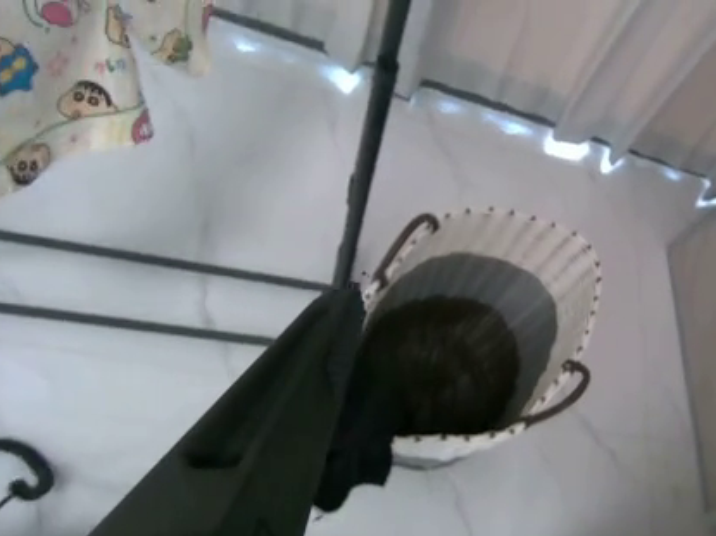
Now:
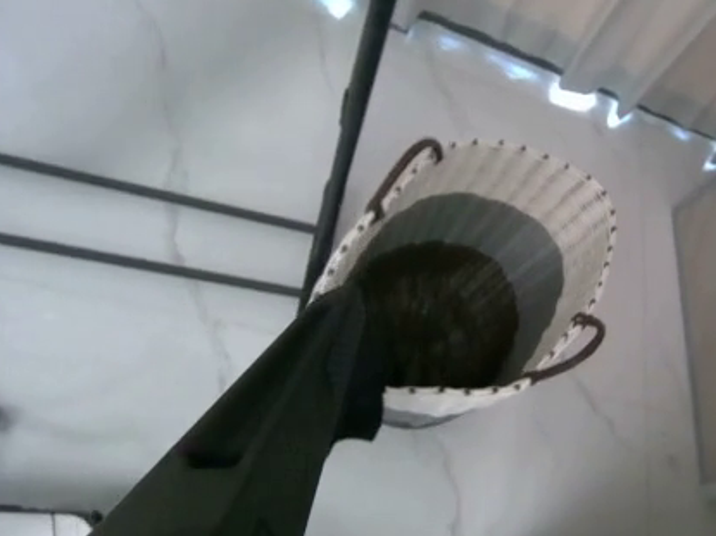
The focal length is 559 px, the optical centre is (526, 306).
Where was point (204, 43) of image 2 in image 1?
[227, 126]
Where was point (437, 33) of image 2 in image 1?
[437, 98]
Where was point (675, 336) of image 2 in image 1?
[674, 369]
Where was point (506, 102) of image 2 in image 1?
[503, 157]
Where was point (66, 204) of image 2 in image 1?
[110, 279]
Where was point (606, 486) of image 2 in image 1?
[612, 517]
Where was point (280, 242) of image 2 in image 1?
[298, 302]
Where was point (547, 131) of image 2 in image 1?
[543, 182]
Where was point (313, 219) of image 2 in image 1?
[328, 279]
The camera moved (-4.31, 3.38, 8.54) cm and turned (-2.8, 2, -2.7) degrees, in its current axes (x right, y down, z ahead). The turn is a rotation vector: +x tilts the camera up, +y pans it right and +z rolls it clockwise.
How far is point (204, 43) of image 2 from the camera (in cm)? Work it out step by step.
Match in image 1: (227, 126)
Lens distortion: small
Without the rotation = (227, 126) rotated by (2.8, -2, 2.7) degrees = (206, 76)
Disparity in y = 76 - 43 = 33 px
Pixels from centre = 76 - 306 = -230 px
Depth = (focal length × move down - pixels from centre × move ahead) / disparity = (559 × 3.38 - (-230) × 8.54) / 33 = (1889.42 - (-1964.2)) / 33 = 3853.62 / 33 = 116.8 cm
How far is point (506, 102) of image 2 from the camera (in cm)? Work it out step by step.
Match in image 1: (503, 157)
Lens distortion: small
Without the rotation = (503, 157) rotated by (2.8, -2, 2.7) degrees = (491, 126)
Disparity in y = 126 - 102 = 24 px
Pixels from centre = 126 - 306 = -180 px
Depth = (focal length × move down - pixels from centre × move ahead) / disparity = (559 × 3.38 - (-180) × 8.54) / 24 = (1889.42 - (-1537.2)) / 24 = 3426.62 / 24 = 142.8 cm
